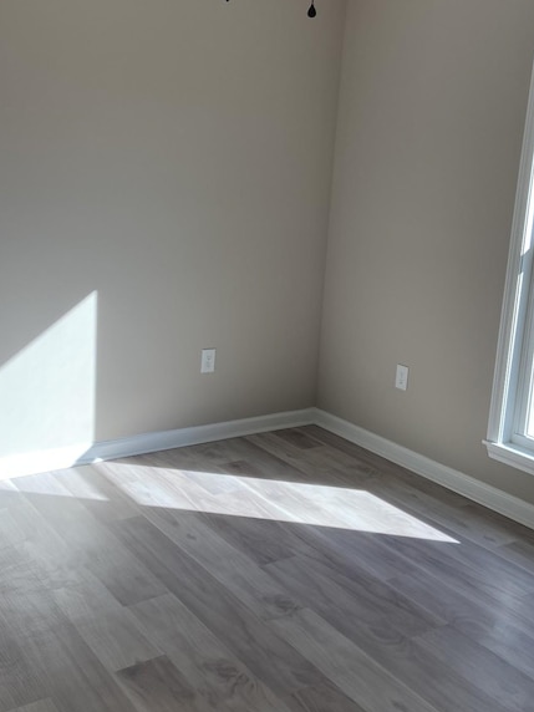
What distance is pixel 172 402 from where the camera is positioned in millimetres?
3858

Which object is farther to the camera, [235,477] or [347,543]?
[235,477]

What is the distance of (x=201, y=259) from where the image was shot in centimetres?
377

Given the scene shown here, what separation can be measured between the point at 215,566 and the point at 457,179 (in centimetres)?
192

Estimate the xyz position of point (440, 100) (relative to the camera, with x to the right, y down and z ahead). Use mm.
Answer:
(762, -1127, 3511)

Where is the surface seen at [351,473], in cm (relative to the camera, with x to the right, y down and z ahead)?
(39, 54, 372)

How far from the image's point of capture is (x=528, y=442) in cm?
336

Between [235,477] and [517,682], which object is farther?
[235,477]

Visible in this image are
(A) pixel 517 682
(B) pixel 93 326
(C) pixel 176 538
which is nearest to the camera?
(A) pixel 517 682

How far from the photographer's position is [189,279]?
12.3 feet

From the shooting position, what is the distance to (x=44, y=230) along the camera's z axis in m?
3.28

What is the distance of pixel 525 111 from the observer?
10.4 ft

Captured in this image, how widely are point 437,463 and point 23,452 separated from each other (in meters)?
1.85

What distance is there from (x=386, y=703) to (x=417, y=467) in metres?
1.69

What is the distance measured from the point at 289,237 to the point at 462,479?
4.74 feet

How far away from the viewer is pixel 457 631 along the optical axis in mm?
2543

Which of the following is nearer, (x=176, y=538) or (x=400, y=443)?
(x=176, y=538)

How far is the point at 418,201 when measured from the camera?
3668 mm

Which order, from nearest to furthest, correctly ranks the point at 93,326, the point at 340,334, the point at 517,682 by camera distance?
the point at 517,682
the point at 93,326
the point at 340,334

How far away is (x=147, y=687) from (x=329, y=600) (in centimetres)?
72

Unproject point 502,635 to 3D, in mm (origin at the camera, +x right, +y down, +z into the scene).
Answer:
(726, 862, 2541)

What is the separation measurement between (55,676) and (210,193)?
88.6 inches

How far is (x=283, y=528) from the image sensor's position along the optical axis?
3143 millimetres
